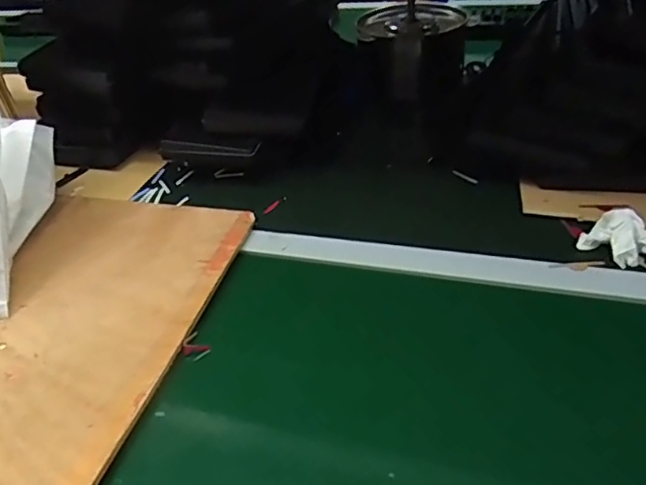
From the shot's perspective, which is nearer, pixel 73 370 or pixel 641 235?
pixel 73 370

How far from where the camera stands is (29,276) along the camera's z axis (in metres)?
0.635

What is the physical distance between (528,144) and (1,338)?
63.3 cm

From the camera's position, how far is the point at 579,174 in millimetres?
688

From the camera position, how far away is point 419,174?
0.800 meters

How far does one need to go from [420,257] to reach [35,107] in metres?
0.610

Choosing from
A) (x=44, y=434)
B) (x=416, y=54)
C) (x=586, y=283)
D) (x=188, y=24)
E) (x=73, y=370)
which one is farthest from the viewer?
(x=416, y=54)

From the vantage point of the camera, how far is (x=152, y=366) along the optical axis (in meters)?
0.508

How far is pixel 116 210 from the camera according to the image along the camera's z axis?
0.732 m

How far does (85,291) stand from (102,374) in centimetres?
12.6

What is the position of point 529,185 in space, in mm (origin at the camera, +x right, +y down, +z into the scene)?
(261, -72, 733)

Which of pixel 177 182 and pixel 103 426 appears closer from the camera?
pixel 103 426

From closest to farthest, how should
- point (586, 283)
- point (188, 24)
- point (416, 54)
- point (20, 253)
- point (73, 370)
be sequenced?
point (73, 370) < point (586, 283) < point (20, 253) < point (188, 24) < point (416, 54)

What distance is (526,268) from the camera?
0.605m

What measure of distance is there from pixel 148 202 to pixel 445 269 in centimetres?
39.3

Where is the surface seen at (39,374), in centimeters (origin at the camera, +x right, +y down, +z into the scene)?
(-26.3, 12.2, 51.5)

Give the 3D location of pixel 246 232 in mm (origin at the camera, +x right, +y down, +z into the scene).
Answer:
(-91, -12, 670)

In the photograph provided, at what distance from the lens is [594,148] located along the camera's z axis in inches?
26.26

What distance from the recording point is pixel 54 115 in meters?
0.826

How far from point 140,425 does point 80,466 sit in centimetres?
5.6

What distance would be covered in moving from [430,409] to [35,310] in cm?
53.5

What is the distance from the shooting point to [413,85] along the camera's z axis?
3.164 feet

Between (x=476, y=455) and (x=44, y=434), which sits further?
(x=476, y=455)
